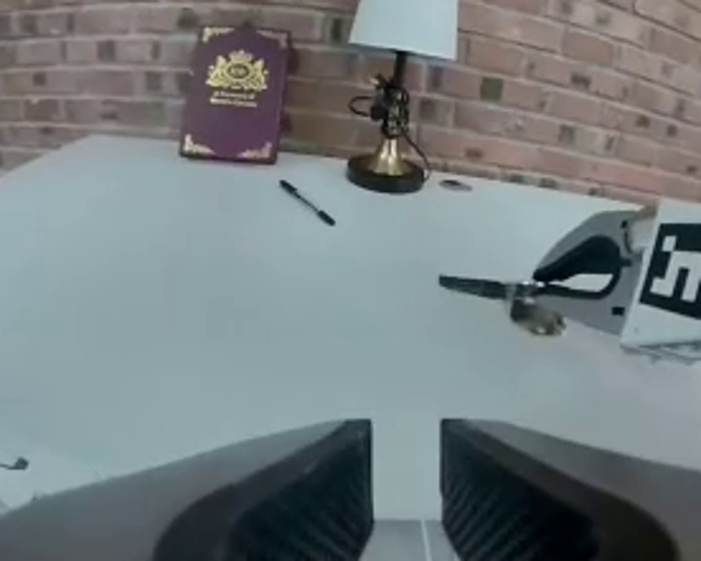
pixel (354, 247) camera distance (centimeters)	43.2
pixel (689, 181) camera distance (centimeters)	67.2
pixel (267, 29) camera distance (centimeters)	54.1
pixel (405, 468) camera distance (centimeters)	22.5
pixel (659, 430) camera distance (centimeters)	24.1
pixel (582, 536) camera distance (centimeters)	5.6
